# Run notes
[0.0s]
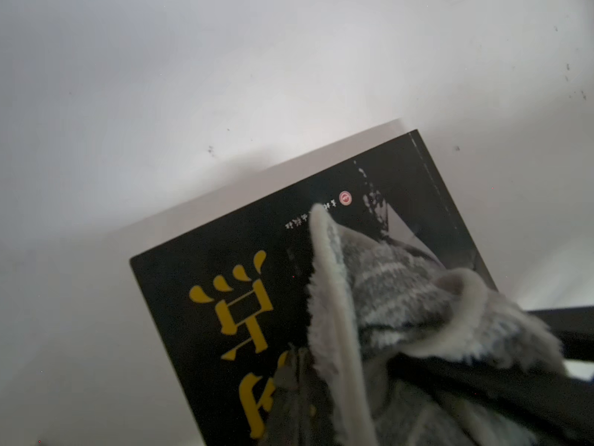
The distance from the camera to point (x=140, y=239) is four inches.
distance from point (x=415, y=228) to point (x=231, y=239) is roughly four inches
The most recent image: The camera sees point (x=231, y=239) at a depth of four inches.
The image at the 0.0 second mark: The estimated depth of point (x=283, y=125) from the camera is five inches.
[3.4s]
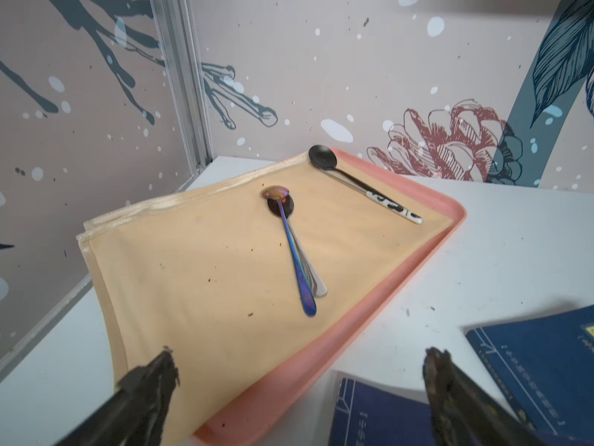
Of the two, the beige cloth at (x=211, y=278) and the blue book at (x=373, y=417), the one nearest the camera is the blue book.
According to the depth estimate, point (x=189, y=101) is eighteen inches from the camera.
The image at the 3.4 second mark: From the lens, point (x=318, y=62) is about seventeen inches away.
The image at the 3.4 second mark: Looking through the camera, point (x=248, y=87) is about eighteen inches away.
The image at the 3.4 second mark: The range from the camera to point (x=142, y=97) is fifteen inches.
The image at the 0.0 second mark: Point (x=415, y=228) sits five inches from the camera.
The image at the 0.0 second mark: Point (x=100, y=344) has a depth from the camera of four inches.
